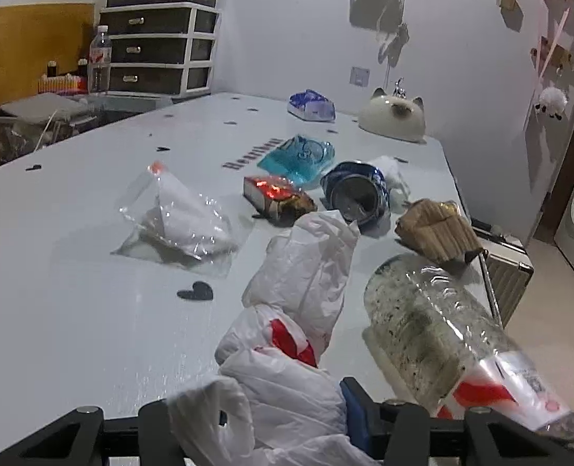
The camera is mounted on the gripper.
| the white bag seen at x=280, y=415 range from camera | 4.3 inches |
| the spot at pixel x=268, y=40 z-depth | 44.5 inches |
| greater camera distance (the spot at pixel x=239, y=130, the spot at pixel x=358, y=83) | The spot at pixel x=358, y=83 |
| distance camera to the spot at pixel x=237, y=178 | 20.8 inches |
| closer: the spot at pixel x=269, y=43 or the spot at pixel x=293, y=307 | The spot at pixel x=293, y=307 |
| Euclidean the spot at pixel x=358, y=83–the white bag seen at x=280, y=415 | 45.2 inches |
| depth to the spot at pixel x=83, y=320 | 9.6 inches |
